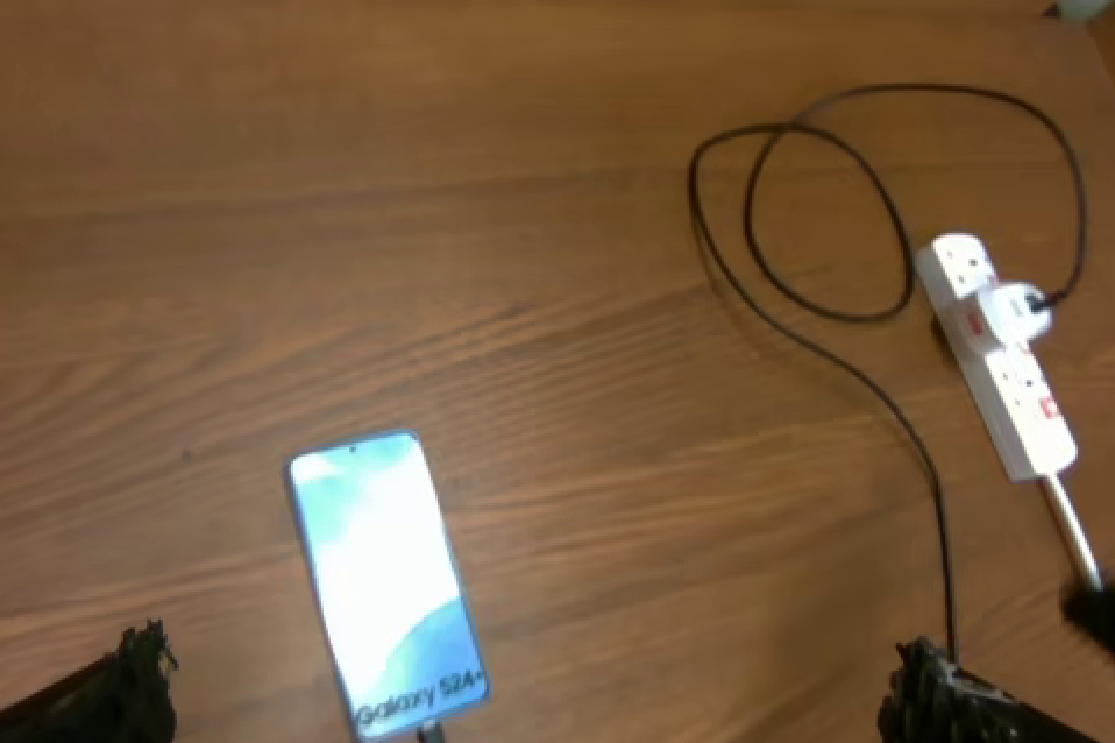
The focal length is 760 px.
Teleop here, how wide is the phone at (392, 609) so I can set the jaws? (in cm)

7.6

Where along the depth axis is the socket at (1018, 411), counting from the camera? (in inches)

23.2

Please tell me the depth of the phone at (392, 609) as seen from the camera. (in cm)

40.9

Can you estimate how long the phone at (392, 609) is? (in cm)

15.8

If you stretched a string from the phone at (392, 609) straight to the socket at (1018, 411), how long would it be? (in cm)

50.2

